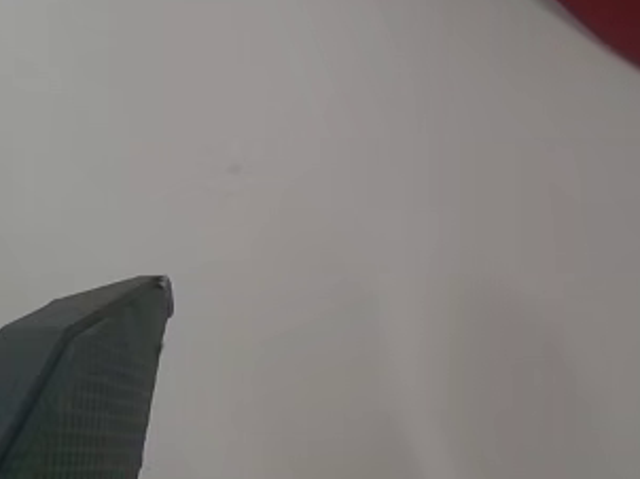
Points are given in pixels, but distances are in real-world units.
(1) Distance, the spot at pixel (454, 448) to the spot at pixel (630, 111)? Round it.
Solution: approx. 12 cm
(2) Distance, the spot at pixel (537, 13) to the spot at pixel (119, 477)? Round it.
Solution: approx. 22 cm
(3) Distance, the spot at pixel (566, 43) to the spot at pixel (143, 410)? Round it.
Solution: approx. 20 cm
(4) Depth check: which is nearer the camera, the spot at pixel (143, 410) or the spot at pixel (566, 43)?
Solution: the spot at pixel (143, 410)
